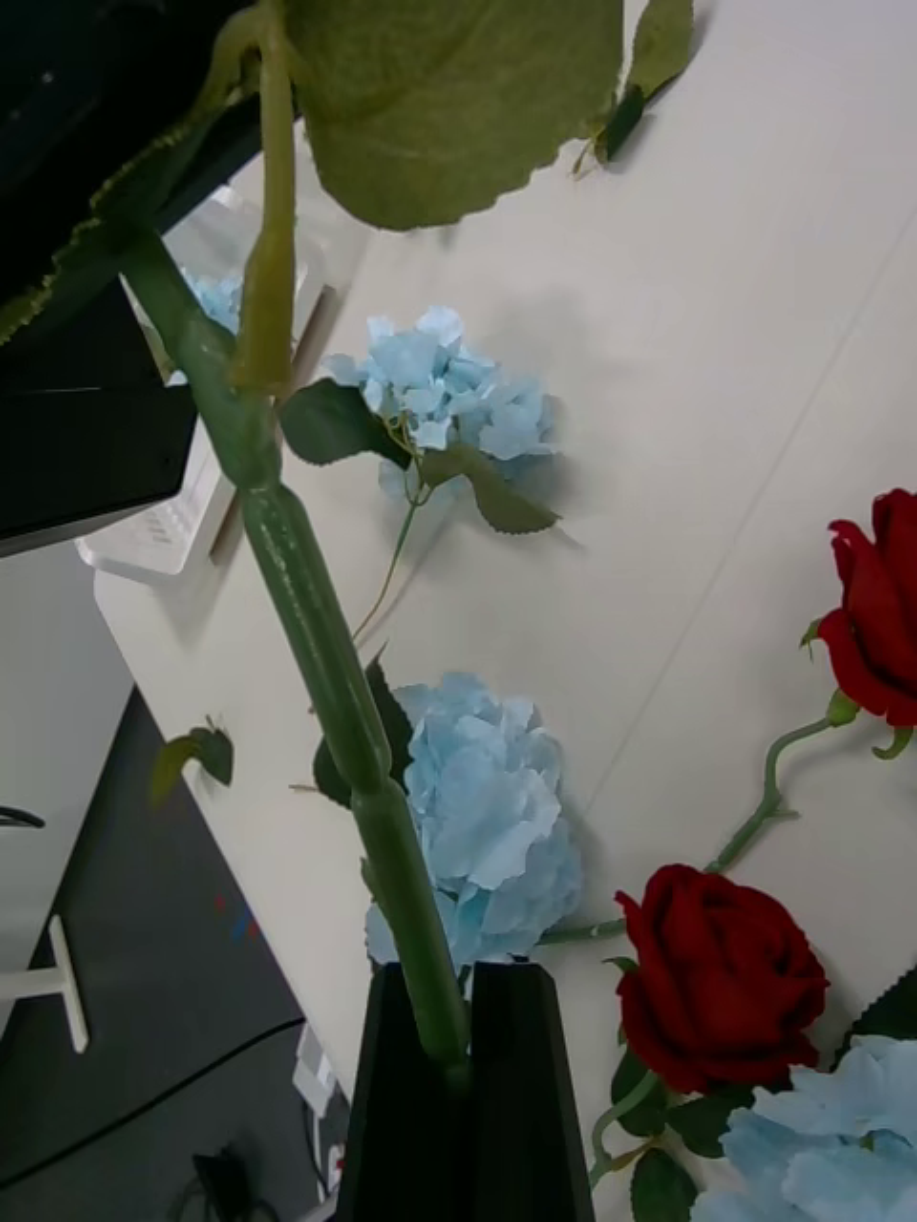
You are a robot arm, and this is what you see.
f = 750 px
the red rose at (715, 978) span across (mm) = 72
deeper of the red rose at (715, 978) and the blue flower at (482, 791) = blue flower
depth of the stem at (402, 537) (mm) = 552
